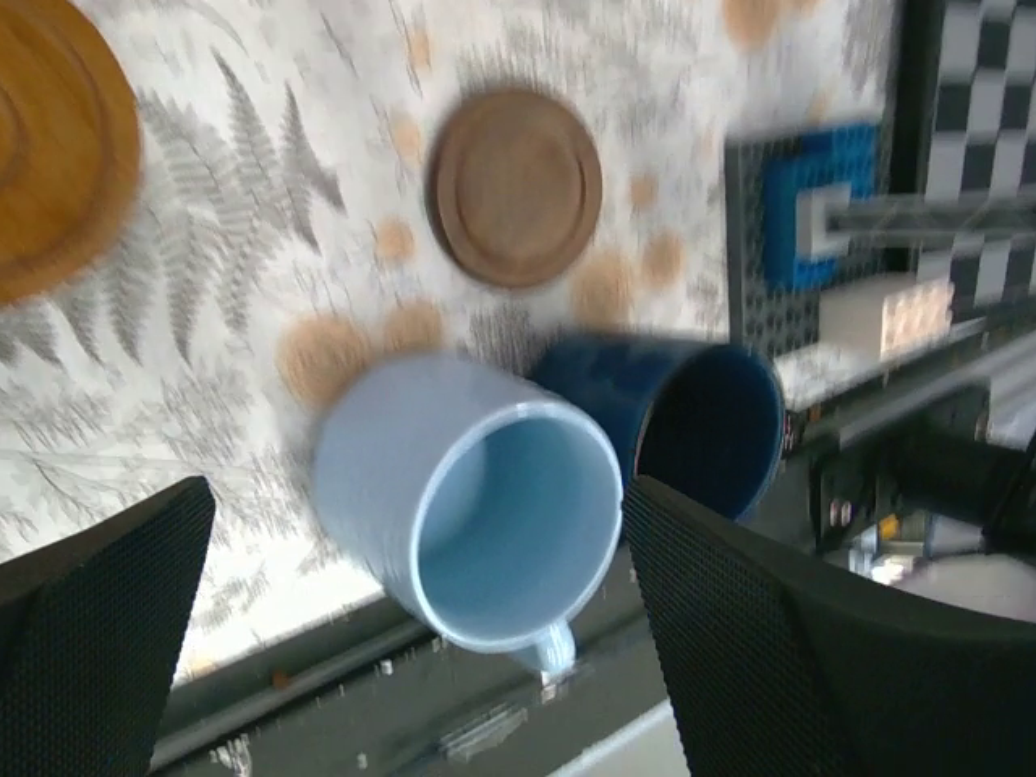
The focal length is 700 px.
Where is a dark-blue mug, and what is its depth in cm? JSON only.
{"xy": [648, 373], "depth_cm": 27.3}
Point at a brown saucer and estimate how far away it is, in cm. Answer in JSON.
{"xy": [520, 178], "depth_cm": 30.6}
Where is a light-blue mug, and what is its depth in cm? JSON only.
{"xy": [468, 481], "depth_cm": 32.9}
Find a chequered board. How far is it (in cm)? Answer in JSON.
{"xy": [1025, 57], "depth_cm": 44.2}
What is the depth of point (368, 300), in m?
0.292
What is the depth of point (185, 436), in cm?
26.9
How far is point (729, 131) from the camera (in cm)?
36.7
